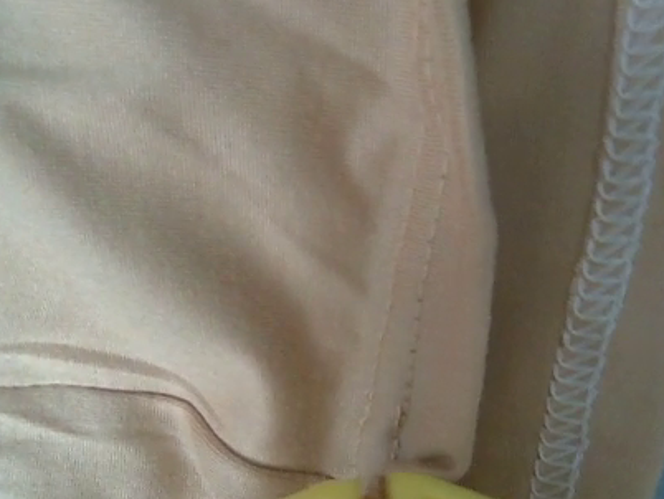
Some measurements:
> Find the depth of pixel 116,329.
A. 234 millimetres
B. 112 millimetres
B. 112 millimetres
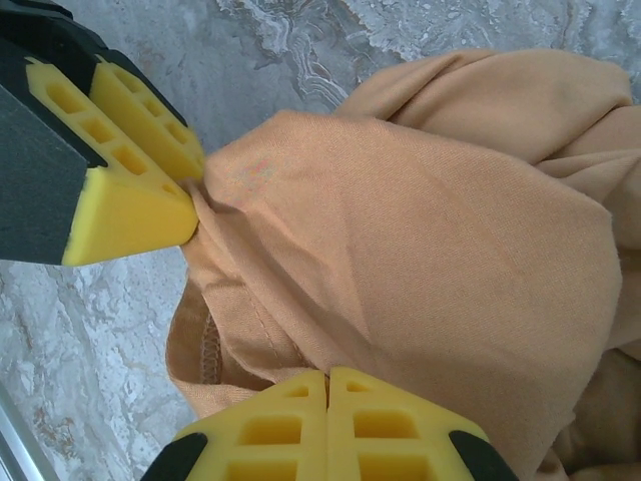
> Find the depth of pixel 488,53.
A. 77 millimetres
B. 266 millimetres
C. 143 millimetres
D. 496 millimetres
C. 143 millimetres
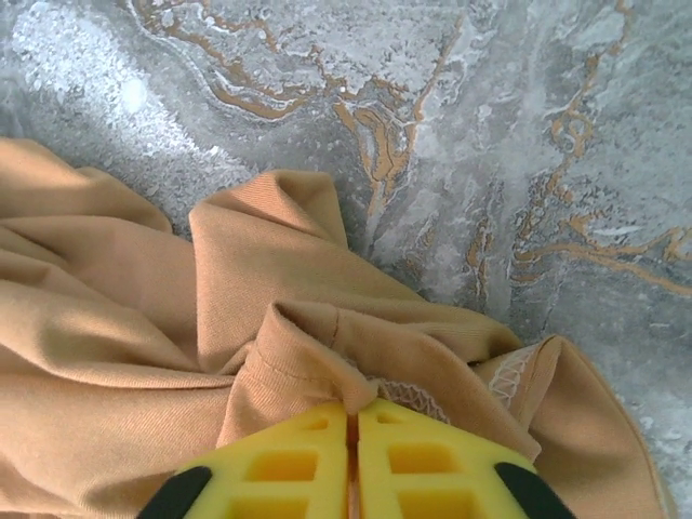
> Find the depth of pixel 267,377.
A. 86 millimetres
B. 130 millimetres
A. 86 millimetres
